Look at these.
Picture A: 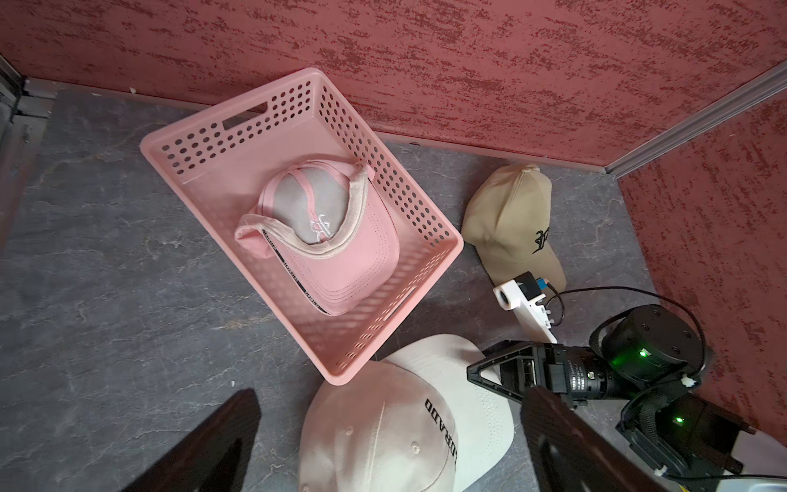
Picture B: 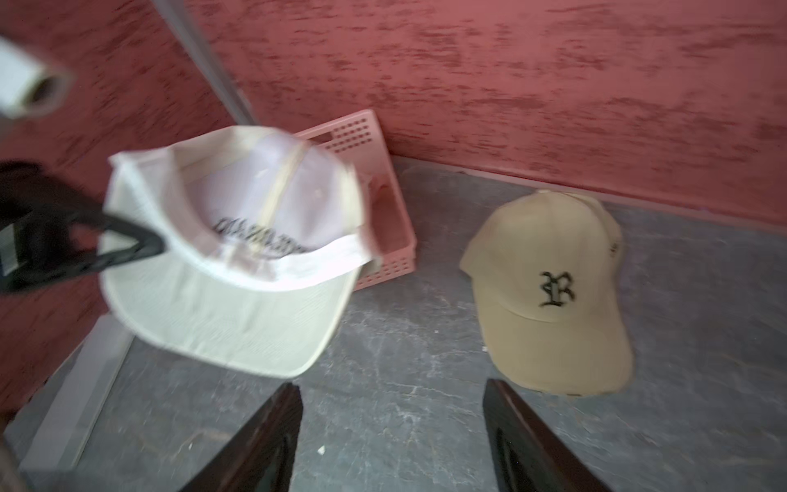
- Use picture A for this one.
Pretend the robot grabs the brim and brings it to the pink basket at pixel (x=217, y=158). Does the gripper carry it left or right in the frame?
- Left
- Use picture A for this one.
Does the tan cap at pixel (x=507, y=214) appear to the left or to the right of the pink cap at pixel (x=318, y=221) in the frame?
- Right
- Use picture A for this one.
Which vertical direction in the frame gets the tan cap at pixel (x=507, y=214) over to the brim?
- Down
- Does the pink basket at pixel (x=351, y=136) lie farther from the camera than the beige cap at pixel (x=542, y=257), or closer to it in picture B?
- Farther
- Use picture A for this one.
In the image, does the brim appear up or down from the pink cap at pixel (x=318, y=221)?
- Down
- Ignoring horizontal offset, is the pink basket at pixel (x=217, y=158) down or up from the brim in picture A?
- Up
